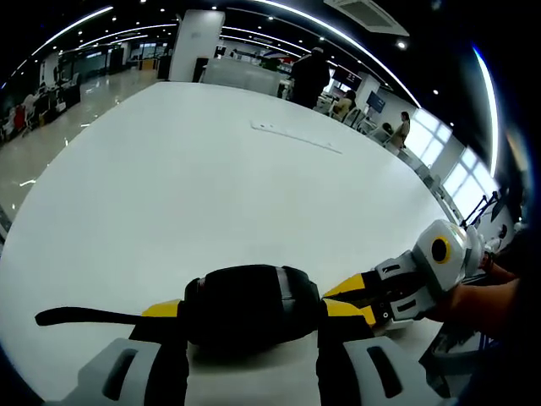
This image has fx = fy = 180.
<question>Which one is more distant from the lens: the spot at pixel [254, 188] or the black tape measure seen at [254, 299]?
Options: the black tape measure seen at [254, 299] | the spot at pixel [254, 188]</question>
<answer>the spot at pixel [254, 188]</answer>
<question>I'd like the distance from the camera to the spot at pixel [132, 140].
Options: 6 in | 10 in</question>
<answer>10 in</answer>
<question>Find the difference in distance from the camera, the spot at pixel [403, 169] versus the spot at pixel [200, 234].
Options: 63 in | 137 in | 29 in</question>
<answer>29 in</answer>
